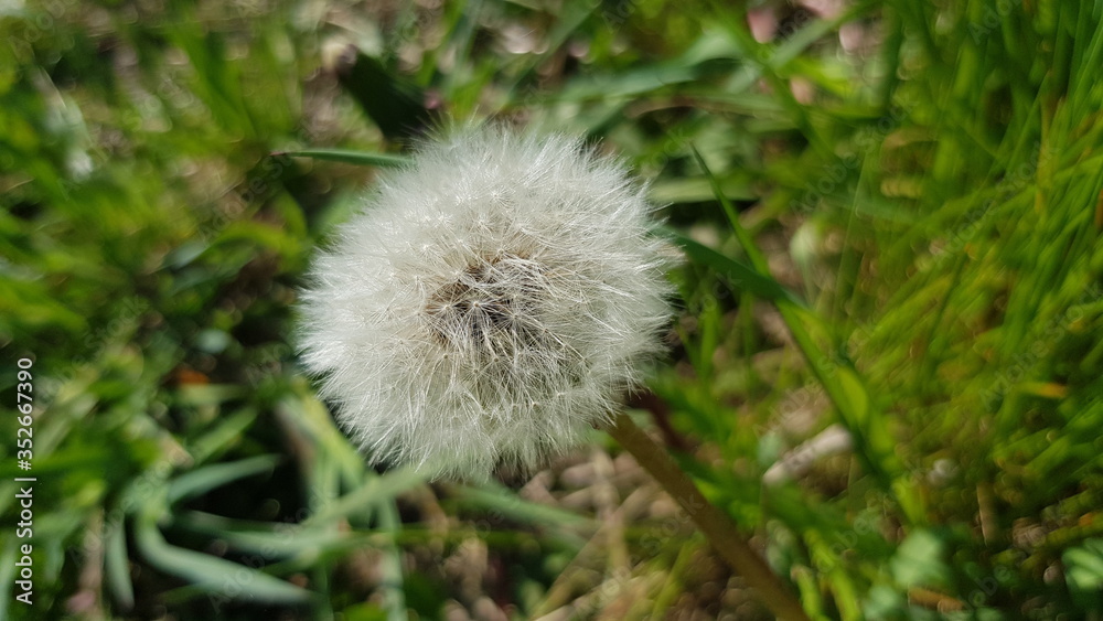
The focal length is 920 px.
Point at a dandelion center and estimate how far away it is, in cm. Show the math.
Location: (492, 307)
Endpoints: (432, 331), (549, 282)
Span in the image = √((549 - 432)² + (331 - 282)²) = 127 px
Physical span ≈ 1.4 cm
Distance from the camera = focal length · physical span / span in the image = 920 · 1.4 / 127 = 10.1 cm
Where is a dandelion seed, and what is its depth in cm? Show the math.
Location: (486, 302)
Endpoints: (338, 418), (639, 186)
Span in the image = √((639 - 338)² + (418 - 186)²) = 380 px
Physical span ≈ 4.3 cm
Distance from the camera = focal length · physical span / span in the image = 920 · 4.3 / 380 = 10.4 cm
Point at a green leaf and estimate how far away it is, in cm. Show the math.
Location: (212, 571)
Endpoints: (135, 541), (304, 600)
Span in the image = √((304 - 135)² + (600 - 541)²) = 179 px
Physical span ≈ 3.1 cm
Distance from the camera = focal length · physical span / span in the image = 920 · 3.1 / 179 = 15.9 cm
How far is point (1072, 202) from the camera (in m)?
0.117
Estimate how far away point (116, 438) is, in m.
0.169
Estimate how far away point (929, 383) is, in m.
0.143
